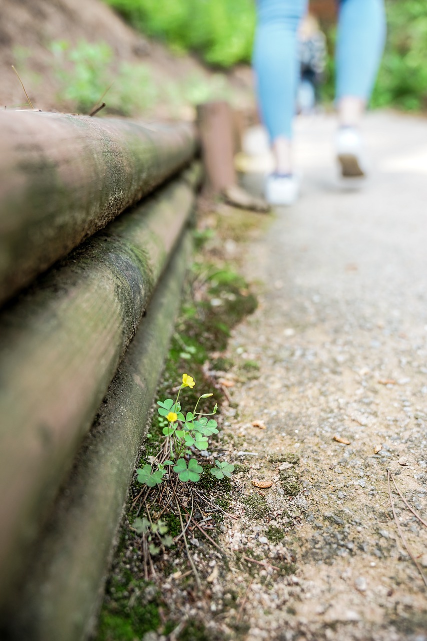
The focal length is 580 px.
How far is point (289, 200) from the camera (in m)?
1.73
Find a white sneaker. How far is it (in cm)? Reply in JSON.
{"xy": [350, 152], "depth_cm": 169.2}
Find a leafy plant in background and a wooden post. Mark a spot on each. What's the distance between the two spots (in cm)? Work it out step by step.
Leafy plant in background: at (102, 79), depth ≈ 174.3 cm
Wooden post: at (217, 144), depth ≈ 179.1 cm
Difference across the image ≈ 39.0 cm
Depth difference = 179.1 - 174.3 = 4.8 cm
Straight-line distance = sqrt(difference across the image^2 + depth difference^2) = sqrt(39.0^2 + 4.8^2) = 39.3 cm
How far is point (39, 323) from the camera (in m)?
0.73
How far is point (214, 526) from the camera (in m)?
0.83
